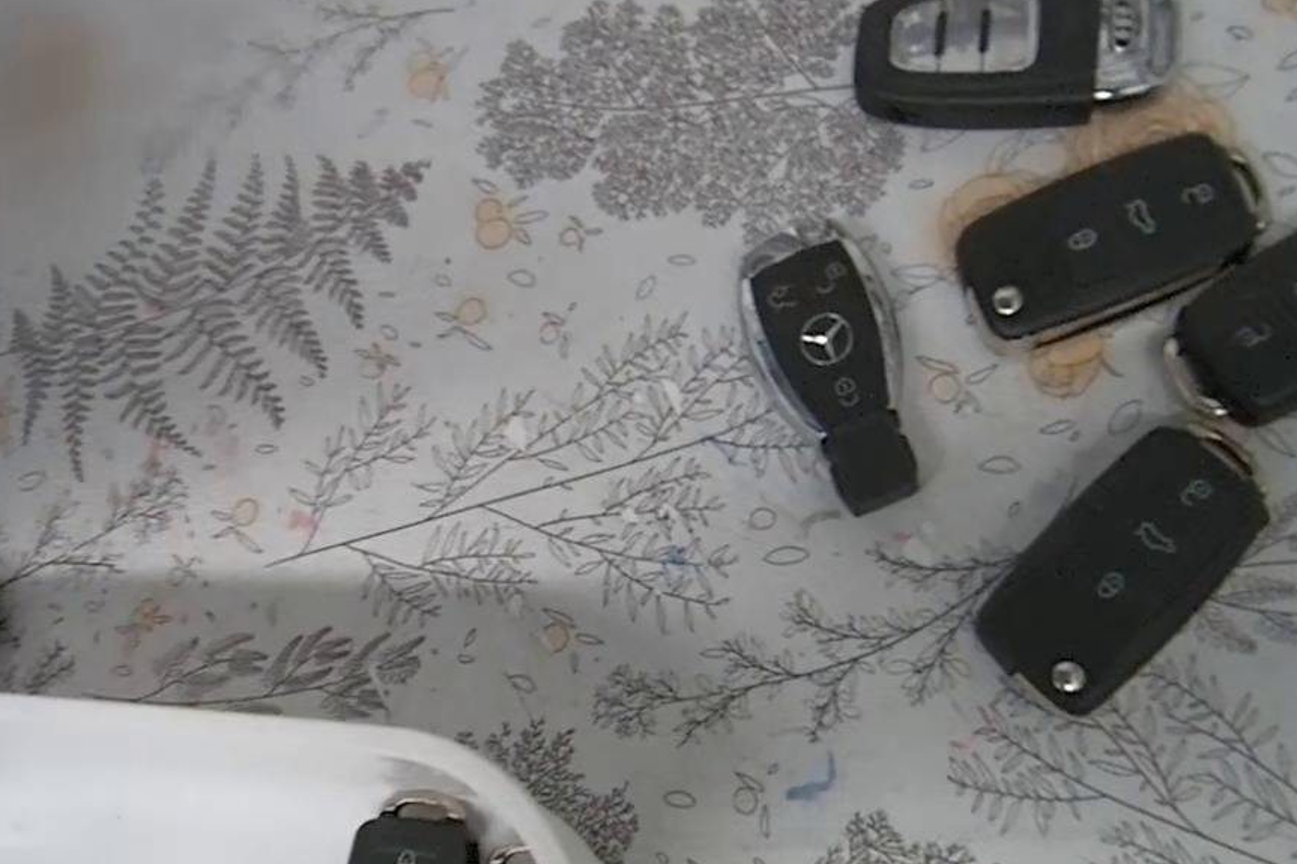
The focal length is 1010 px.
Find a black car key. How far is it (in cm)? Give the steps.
Pixel: (1144, 544)
Edge pixels: (1020, 678), (1232, 448)
Apparent size = √((1232 − 1020)² + (678 − 448)²) = 313 px
Physical size ≈ 6.7 cm
Distance = focal length × physical size ÷ apparent size = 1010 × 6.7 ÷ 313 = 21.6 cm
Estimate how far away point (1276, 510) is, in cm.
23.3
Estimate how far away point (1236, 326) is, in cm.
22.9
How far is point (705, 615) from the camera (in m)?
0.262
